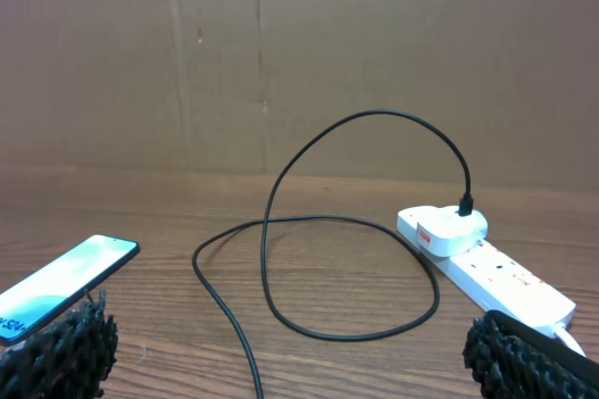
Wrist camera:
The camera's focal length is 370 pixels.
Starting at the gripper's fingertips, how far do you go along each camera axis (x forward, y left, z up) to get to the phone? Answer in centimetres as x, y, z. (25.4, 26.1, -7.5)
Compute the offset of the white power strip from the fingertips (where they meet when closed) in the camera frame, x forward, y left, z up, in centimetres. (23.8, -18.1, -4.9)
